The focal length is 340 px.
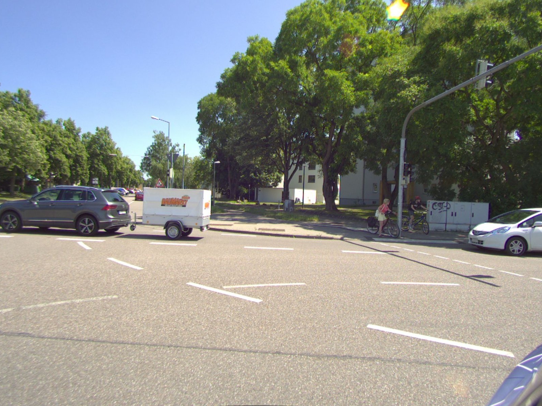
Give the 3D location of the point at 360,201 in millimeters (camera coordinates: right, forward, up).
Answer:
(12985, 49741, 187)

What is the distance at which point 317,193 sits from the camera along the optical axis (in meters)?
76.3

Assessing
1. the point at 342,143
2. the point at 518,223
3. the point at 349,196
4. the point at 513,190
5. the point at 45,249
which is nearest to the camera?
the point at 45,249

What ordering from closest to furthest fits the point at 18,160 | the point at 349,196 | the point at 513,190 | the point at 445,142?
the point at 445,142 < the point at 513,190 < the point at 18,160 < the point at 349,196

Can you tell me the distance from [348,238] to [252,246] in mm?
5199

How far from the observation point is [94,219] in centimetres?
1107

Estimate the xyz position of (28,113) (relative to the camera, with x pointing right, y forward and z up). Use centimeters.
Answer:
(-3263, 4389, 1158)

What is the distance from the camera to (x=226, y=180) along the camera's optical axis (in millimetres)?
66600

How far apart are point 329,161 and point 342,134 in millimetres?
2791

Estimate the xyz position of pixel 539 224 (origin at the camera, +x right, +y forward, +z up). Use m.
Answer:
(8.22, 10.65, -0.64)

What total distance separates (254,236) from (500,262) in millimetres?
7740

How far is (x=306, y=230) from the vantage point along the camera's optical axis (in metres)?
15.3

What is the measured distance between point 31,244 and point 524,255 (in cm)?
1413

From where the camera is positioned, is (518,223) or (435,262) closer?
(435,262)

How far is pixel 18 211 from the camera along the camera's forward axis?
435 inches

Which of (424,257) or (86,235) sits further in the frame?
(86,235)

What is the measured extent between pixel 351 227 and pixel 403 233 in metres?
2.51

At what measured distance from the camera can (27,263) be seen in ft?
21.0

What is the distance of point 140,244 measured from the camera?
30.8 ft

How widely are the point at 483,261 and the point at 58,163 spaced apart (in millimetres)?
59324

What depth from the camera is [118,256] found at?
7451mm

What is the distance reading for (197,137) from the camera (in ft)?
222

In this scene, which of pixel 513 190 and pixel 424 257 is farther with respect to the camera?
pixel 513 190
